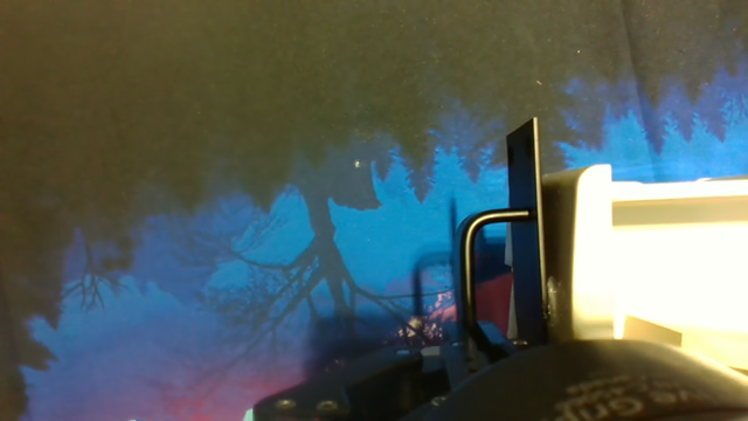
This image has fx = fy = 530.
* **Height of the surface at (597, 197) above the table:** 202 mm
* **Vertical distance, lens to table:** 363 mm
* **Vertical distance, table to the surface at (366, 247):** 0 mm
